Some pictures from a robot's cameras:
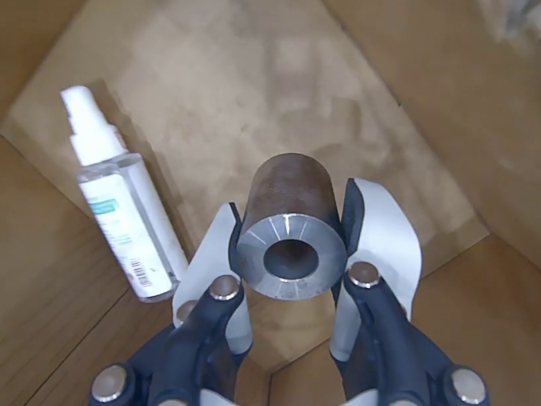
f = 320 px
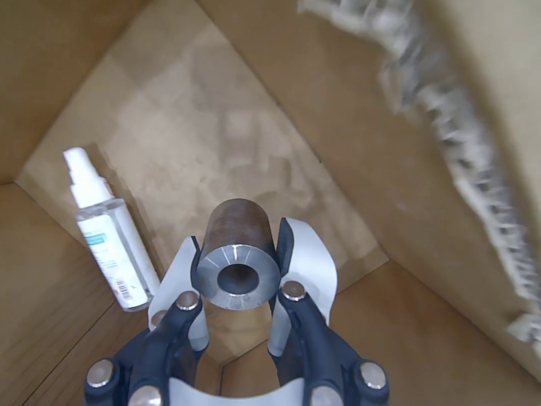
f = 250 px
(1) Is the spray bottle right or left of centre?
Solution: Left
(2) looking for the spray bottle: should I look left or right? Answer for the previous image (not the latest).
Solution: Left
